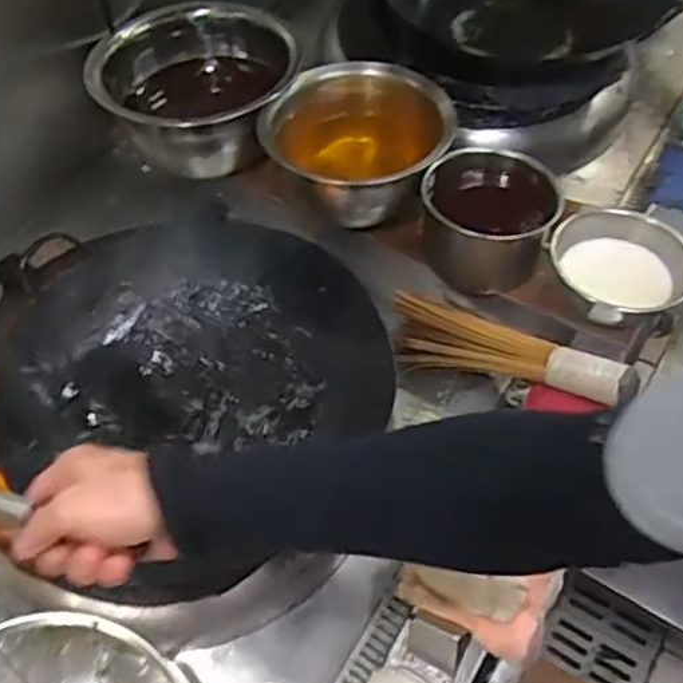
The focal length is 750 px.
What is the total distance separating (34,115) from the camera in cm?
117.4

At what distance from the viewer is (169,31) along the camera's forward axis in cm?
113.0

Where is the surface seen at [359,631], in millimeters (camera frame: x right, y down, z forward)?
(18, 307, 814)

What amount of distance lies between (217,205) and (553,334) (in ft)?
1.715

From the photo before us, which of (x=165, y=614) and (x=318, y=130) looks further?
(x=318, y=130)

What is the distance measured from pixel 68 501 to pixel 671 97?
1141mm

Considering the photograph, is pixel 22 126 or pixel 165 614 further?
pixel 22 126

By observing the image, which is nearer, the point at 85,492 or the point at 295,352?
the point at 85,492

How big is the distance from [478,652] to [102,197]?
2.895 feet

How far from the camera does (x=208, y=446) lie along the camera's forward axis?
0.855 meters

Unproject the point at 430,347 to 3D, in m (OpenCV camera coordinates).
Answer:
(0.110, 0.007, 0.942)

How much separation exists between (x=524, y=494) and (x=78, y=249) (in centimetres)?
63.9

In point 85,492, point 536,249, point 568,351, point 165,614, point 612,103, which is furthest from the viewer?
point 612,103

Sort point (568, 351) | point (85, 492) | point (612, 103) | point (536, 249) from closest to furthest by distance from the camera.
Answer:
1. point (85, 492)
2. point (568, 351)
3. point (536, 249)
4. point (612, 103)

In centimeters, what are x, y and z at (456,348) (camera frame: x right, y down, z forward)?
(13.9, 0.8, 92.9)

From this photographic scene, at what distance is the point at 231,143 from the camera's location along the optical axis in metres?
1.081

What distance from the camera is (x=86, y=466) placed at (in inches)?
18.52

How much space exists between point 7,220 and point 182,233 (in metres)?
0.477

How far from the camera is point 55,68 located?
117.1 cm

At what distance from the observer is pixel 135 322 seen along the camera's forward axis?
0.927m

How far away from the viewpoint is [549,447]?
0.461 meters

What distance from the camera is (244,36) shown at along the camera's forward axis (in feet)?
3.843

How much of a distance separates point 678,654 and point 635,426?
123.0 centimetres
